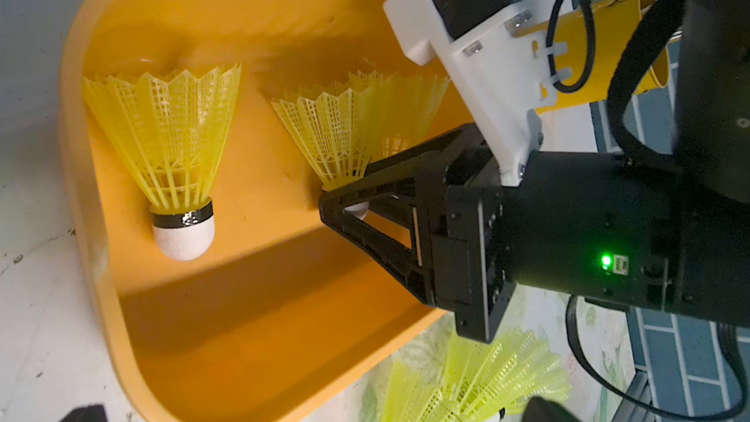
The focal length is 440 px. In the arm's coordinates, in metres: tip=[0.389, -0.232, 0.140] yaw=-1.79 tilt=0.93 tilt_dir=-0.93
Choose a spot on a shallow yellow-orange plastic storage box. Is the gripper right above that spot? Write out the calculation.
Shallow yellow-orange plastic storage box: at (242, 334)
Spot straight below the gripper: (116, 330)
Error right in the image ≈ 0.060 m
Error up in the image ≈ -0.007 m
Image right, in the arm's axes = (cos(yaw), sin(yaw)) = (cos(-1.79), sin(-1.79)) = (-0.217, -0.976)
Image up, in the arm's axes = (-sin(yaw), cos(yaw)) = (0.976, -0.217)
Move = error right × image right + error up × image up = 0.060 × (-0.217, -0.976) + (-0.007) × (0.976, -0.217) = (-0.020, -0.057) m
New position = tip + move = (0.389, -0.232) + (-0.020, -0.057) = (0.369, -0.289) m
Distance to move = √((-0.020)² + (-0.057)²) = 0.060 m
Lined up (within 0.02 m)? 0.060 ≥ 0.02, so no
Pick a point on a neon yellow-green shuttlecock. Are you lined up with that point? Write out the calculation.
Neon yellow-green shuttlecock: at (329, 118)
Spot straight below the gripper: (116, 330)
Error right in the image ≈ 0.084 m
Error up in the image ≈ 0.093 m
Image right, in the arm's axes = (cos(yaw), sin(yaw)) = (cos(-1.79), sin(-1.79)) = (-0.217, -0.976)
Image up, in the arm's axes = (-sin(yaw), cos(yaw)) = (0.976, -0.217)
Move = error right × image right + error up × image up = 0.084 × (-0.217, -0.976) + 0.093 × (0.976, -0.217) = (0.073, -0.102) m
New position = tip + move = (0.389, -0.232) + (0.073, -0.102) = (0.462, -0.334) m
Distance to move = √(0.073² + (-0.102)²) = 0.125 m
Lined up (within 0.02 m)? 0.125 ≥ 0.02, so no
